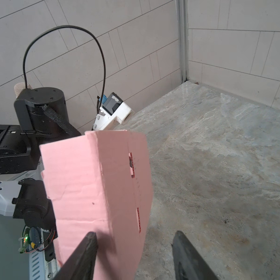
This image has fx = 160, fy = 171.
Aligning with the box at [94, 184]. Lateral correction? Vertical correction? left by 0.019 m / up by 0.032 m
Tell me how much farther the gripper must advance to line up with the box at [94, 184]. 0.009 m
